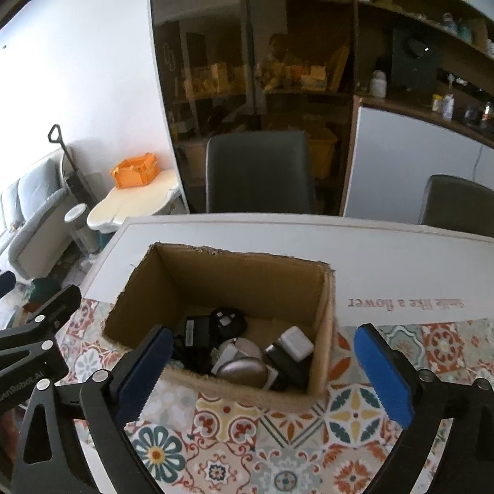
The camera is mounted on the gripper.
the open cardboard box compared to the silver egg-shaped case, nearer	silver egg-shaped case
the white charger compared to the black adapter, nearer	white charger
width across the white charger (centimetres)	3.2
